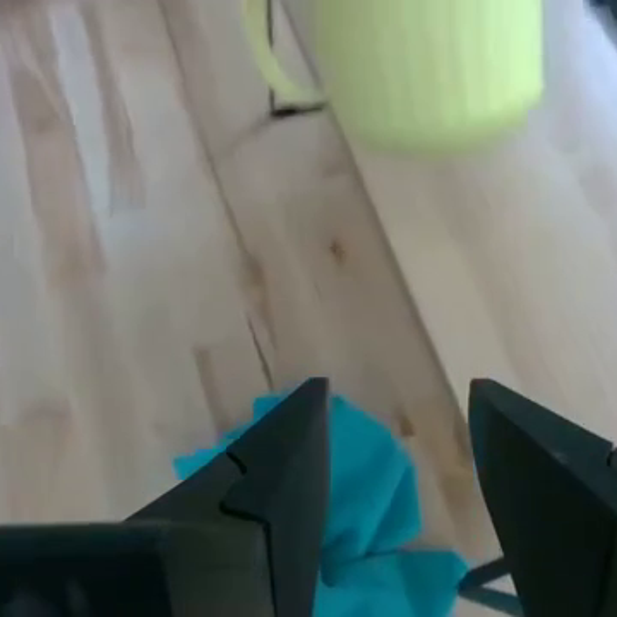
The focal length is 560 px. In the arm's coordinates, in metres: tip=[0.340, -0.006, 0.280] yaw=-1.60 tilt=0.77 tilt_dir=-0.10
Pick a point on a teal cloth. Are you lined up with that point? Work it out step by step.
Teal cloth: pixel (381, 580)
Spot straight below the gripper: (347, 499)
Offset right in the picture ≈ 0.020 m
Offset up in the picture ≈ -0.044 m
Picture right, in the arm's axes = (cos(yaw), sin(yaw)) = (cos(-1.60), sin(-1.60)) = (-0.029, -1.000)
Picture up, in the arm's axes = (-sin(yaw), cos(yaw)) = (1.000, -0.029)
Move = offset right · picture right + offset up · picture up = 0.020 · (-0.029, -1.000) + (-0.044) · (1.000, -0.029) = (-0.045, -0.019) m
New position = tip + move = (0.340, -0.006) + (-0.045, -0.019) = (0.295, -0.025) m
Length of the move = √((-0.045)² + (-0.019)²) = 0.049 m
Lined up (within 0.02 m)? 0.049 ≥ 0.02, so no
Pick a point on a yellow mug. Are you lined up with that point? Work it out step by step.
Yellow mug: pixel (429, 62)
Spot straight below the gripper: (347, 499)
Offset right in the picture ≈ 0.013 m
Offset up in the picture ≈ 0.120 m
Picture right, in the arm's axes = (cos(yaw), sin(yaw)) = (cos(-1.60), sin(-1.60)) = (-0.029, -1.000)
Picture up, in the arm's axes = (-sin(yaw), cos(yaw)) = (1.000, -0.029)
Move = offset right · picture right + offset up · picture up = 0.013 · (-0.029, -1.000) + 0.120 · (1.000, -0.029) = (0.120, -0.016) m
New position = tip + move = (0.340, -0.006) + (0.120, -0.016) = (0.460, -0.022) m
Length of the move = √(0.120² + (-0.016)²) = 0.121 m
Lined up (within 0.02 m)? 0.121 ≥ 0.02, so no
